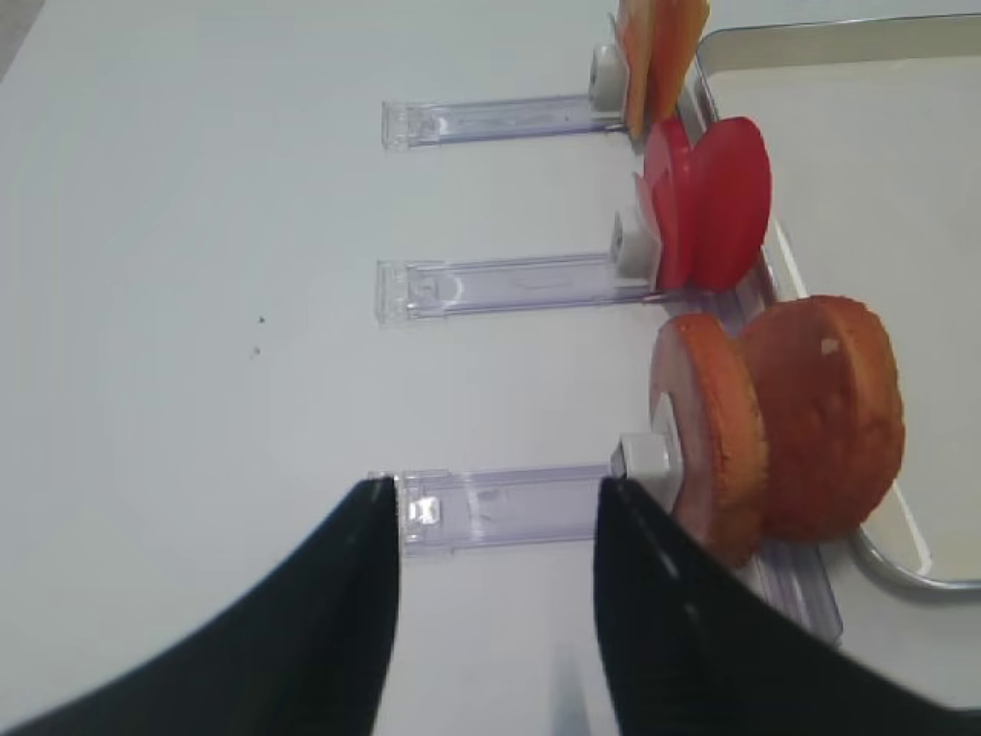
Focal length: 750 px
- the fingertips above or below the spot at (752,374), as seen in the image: below
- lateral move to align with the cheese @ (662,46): 9.6 centimetres to the right
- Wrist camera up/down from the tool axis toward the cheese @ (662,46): up
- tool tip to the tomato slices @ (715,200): 25.4 centimetres
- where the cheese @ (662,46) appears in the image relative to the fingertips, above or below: above
